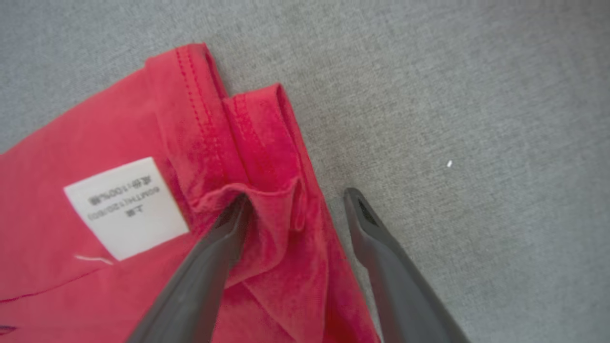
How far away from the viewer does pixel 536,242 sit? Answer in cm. Looks like 10 centimetres.
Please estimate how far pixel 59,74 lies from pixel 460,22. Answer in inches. 8 inches
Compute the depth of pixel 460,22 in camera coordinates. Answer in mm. Approximately 92 millimetres.
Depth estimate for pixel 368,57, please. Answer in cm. Around 10 centimetres.
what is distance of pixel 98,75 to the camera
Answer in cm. Approximately 11 centimetres.
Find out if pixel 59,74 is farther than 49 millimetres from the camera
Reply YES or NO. YES
